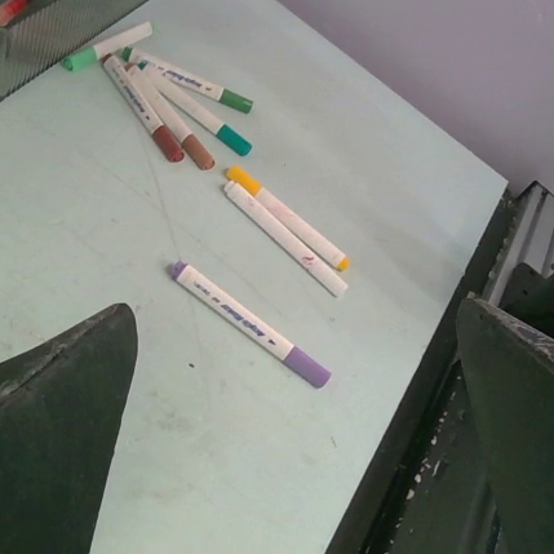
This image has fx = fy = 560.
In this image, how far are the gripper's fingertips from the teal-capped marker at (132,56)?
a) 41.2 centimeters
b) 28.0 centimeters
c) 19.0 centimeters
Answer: a) 41.2 centimeters
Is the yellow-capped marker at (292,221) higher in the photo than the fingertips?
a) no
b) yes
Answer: b) yes
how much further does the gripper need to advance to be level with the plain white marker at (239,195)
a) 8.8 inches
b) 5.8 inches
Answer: a) 8.8 inches
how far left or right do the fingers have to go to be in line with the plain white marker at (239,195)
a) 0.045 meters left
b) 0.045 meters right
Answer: a) 0.045 meters left
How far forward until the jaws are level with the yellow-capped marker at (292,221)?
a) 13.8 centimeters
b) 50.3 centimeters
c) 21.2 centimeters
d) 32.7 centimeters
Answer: c) 21.2 centimeters
